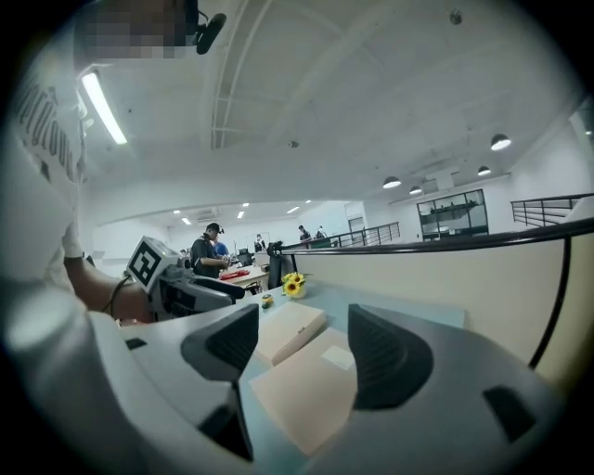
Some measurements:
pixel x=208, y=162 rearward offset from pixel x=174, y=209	1.1 ft.
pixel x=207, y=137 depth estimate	6.7 ft.
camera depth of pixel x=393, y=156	13.0 ft.
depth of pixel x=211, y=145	7.4 ft.
